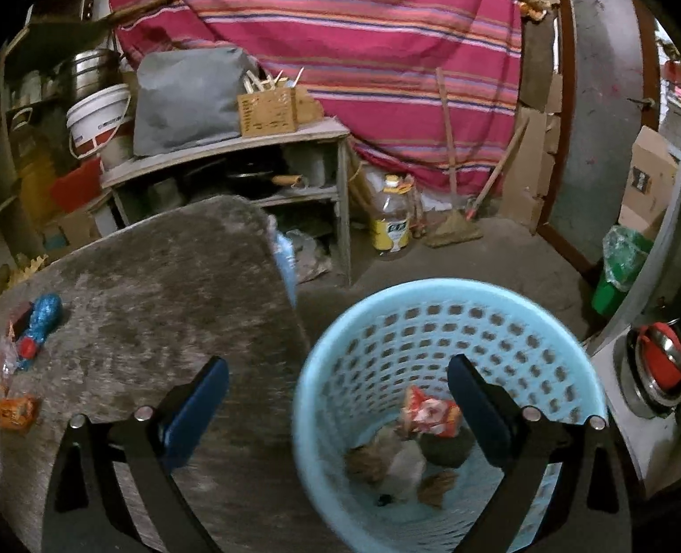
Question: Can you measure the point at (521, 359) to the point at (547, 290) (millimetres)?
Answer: 1020

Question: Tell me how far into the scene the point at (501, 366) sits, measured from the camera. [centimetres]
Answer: 25.5

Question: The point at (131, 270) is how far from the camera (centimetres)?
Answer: 29.6

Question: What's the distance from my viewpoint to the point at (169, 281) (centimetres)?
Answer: 26.9

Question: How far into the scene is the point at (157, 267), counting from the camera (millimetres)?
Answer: 295

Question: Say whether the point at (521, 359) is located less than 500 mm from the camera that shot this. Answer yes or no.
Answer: Yes.

